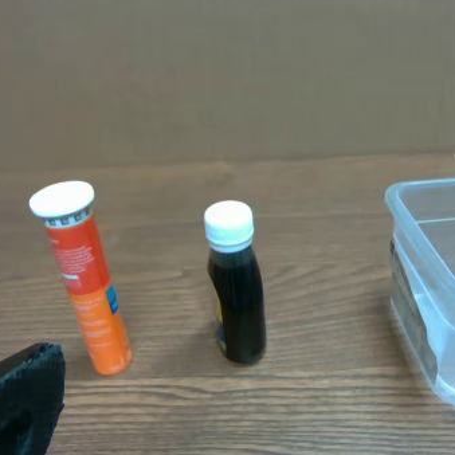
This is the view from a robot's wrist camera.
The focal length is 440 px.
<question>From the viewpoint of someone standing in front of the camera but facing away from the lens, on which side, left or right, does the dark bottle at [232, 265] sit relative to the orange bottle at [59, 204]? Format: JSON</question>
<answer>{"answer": "right"}</answer>
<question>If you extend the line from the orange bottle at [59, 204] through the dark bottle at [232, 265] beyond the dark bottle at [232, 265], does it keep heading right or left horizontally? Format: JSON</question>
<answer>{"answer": "right"}</answer>
